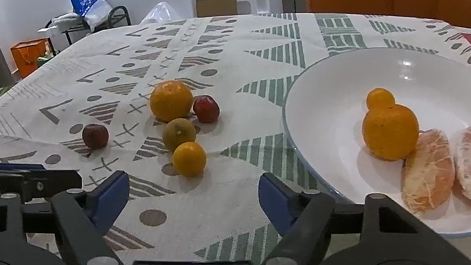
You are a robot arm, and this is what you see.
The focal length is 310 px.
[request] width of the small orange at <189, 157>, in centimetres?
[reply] 2.5 cm or so.
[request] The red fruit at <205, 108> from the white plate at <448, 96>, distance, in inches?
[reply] About 9.1 in, straight-line.
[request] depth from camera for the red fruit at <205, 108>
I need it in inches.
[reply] Depth: 10.6 in.
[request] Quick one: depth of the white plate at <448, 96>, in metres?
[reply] The white plate at <448, 96> sits about 0.204 m away.
